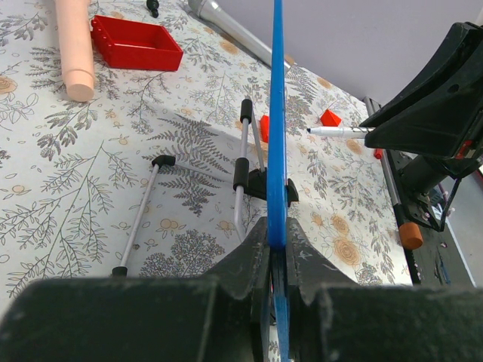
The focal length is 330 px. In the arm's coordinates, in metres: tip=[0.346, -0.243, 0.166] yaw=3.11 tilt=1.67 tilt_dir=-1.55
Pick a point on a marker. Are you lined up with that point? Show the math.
Marker: pixel (343, 132)
Going straight down, the gripper lands at: (182, 343)
Error right in the picture ≈ 0.068 m
Error up in the picture ≈ 0.134 m
Picture right, in the arm's axes = (cos(yaw), sin(yaw)) = (cos(3.11), sin(3.11)) = (-1.000, 0.032)
Picture up, in the arm's axes = (-sin(yaw), cos(yaw)) = (-0.032, -1.000)
Move = error right × picture right + error up × picture up = 0.068 × (-1.000, 0.032) + 0.134 × (-0.032, -1.000) = (-0.072, -0.132) m
Goal = tip + move = (0.346, -0.243) + (-0.072, -0.132) = (0.274, -0.375) m
Distance to move = √((-0.072)² + (-0.132)²) = 0.150 m
Lined up (within 0.02 m)? 0.150 ≥ 0.02, so no
